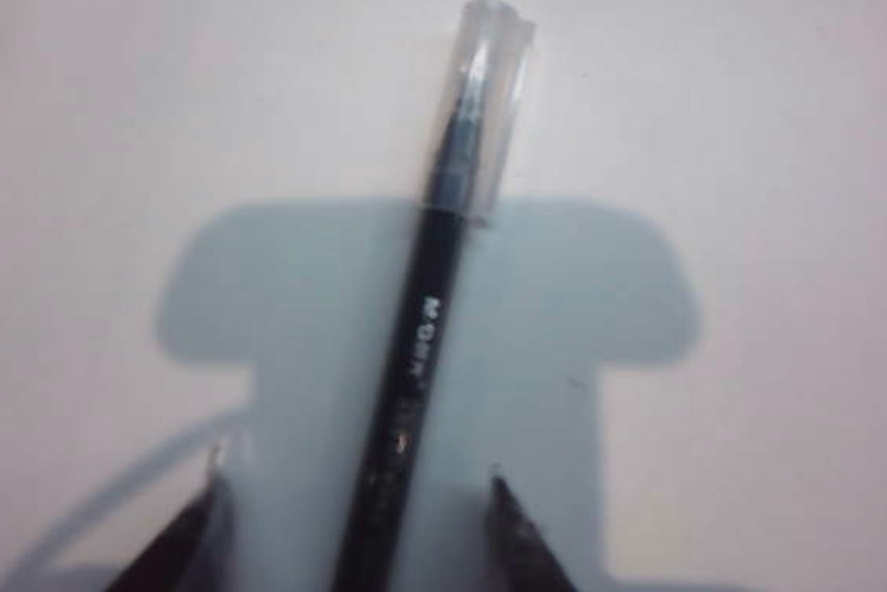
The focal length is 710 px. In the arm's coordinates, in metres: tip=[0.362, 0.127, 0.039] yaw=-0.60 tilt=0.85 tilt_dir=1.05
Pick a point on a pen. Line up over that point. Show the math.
Pen: at (493, 41)
Going straight down, the gripper lands at: (368, 485)
Offset right in the picture ≈ 0.019 m
Offset up in the picture ≈ 0.073 m
Picture right, in the arm's axes = (cos(yaw), sin(yaw)) = (cos(-0.60), sin(-0.60)) = (0.825, -0.565)
Picture up, in the arm's axes = (-sin(yaw), cos(yaw)) = (0.565, 0.825)
Move = offset right * picture right + offset up * picture up = 0.019 * (0.825, -0.565) + 0.073 * (0.565, 0.825) = (0.057, 0.049) m
Goal = tip + move = (0.362, 0.127) + (0.057, 0.049) = (0.419, 0.176) m
Distance to move = sqrt(0.057^2 + 0.049^2) = 0.075 m
Lined up before moving (within 0.02 m)? 0.075 >= 0.02, so no
